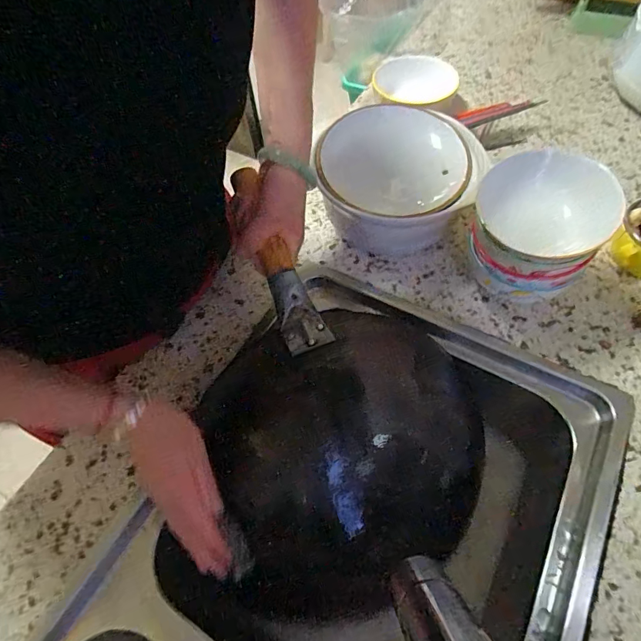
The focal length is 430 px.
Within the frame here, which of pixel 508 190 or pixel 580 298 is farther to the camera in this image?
pixel 580 298

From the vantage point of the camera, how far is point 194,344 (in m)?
0.51

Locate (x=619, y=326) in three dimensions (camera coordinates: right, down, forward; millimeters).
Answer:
(343, 8, 487)

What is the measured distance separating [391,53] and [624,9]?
395 mm

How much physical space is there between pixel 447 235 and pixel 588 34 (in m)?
0.57

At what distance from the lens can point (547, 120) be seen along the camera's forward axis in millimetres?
683

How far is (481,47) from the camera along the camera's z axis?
2.629 ft

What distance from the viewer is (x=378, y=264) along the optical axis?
555mm

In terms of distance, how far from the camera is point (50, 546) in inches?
16.05

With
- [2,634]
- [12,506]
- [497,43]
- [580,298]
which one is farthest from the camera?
[497,43]

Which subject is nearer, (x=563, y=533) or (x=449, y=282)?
(x=563, y=533)

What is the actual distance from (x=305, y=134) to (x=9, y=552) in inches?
19.31

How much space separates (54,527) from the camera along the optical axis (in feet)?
1.36

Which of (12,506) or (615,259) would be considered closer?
(12,506)

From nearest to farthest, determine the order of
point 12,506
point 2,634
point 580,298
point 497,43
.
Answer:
point 2,634 < point 12,506 < point 580,298 < point 497,43

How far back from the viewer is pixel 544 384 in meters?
0.47

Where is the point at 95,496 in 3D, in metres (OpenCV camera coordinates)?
(-0.223, 0.174, 0.427)

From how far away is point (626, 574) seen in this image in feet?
1.19

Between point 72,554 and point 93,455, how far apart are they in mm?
90

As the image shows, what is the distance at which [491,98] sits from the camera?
0.72m

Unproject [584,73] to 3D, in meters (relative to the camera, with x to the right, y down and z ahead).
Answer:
(0.459, -0.430, 0.739)

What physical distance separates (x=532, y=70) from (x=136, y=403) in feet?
2.74

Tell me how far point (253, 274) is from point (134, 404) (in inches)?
9.88
